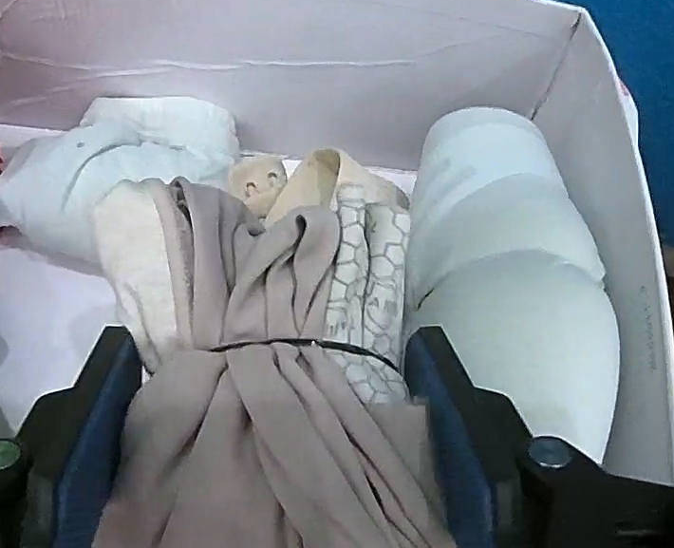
1. quick q: the surface at [33, 50] farther from cam than the surface at [551, 235]? Answer yes or no.
Yes
2. What is the distance between the surface at [54, 536] and the surface at [551, 235], measured point to point in cm? Just the number.
13.8
3. Please compute the straight-line distance between the surface at [93, 21] and the surface at [39, 447]. Answer in cm. Just the number.
21.1
